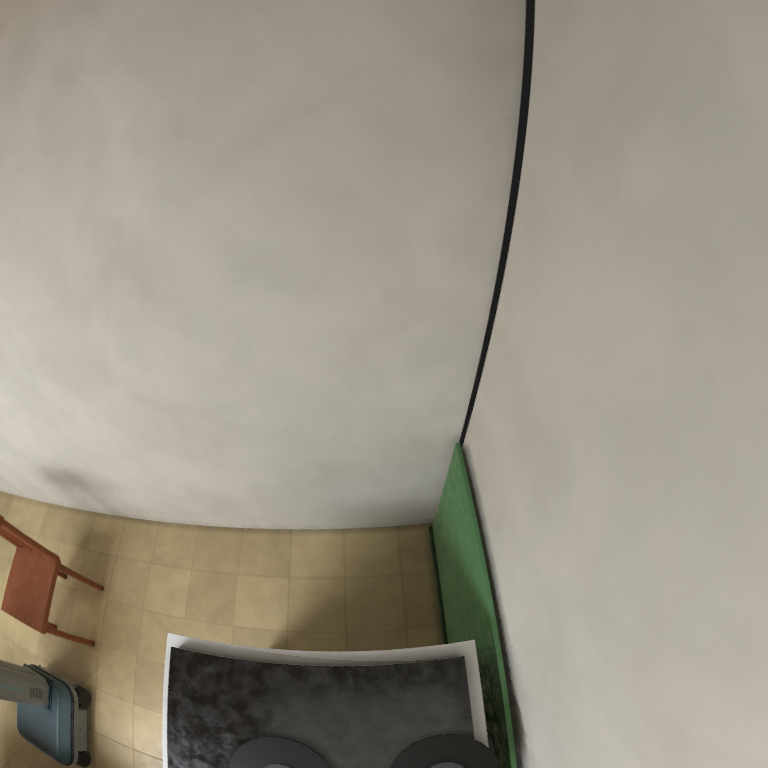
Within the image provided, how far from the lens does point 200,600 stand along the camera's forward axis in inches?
58.97

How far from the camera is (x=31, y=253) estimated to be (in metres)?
0.595

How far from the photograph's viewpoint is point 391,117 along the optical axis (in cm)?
54.6

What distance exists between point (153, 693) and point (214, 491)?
127.4 centimetres

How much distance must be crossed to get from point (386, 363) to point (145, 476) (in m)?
1.342

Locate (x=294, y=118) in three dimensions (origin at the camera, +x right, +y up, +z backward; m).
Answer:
(-0.173, 0.512, -0.531)

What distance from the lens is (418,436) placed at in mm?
1265

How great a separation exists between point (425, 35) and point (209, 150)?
48.1 centimetres

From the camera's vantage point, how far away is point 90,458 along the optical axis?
1.302 meters

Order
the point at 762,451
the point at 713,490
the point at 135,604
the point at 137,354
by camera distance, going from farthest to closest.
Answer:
the point at 135,604, the point at 137,354, the point at 713,490, the point at 762,451

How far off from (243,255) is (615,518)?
875mm

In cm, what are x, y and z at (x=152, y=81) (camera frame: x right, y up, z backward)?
(-46.4, 60.7, -40.9)

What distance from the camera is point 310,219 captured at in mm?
692

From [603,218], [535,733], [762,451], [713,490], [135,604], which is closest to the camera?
[762,451]

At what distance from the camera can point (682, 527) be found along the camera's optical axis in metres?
0.263

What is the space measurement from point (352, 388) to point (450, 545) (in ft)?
2.643

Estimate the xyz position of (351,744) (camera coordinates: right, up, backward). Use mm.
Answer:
(-74, -819, -498)

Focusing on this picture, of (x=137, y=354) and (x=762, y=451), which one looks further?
(x=137, y=354)

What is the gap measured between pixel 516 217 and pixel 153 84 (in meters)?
0.821

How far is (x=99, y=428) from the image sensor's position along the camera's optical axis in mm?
1142

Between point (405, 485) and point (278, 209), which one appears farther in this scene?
point (405, 485)

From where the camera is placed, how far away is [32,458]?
1318mm

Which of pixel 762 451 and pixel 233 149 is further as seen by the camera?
pixel 233 149
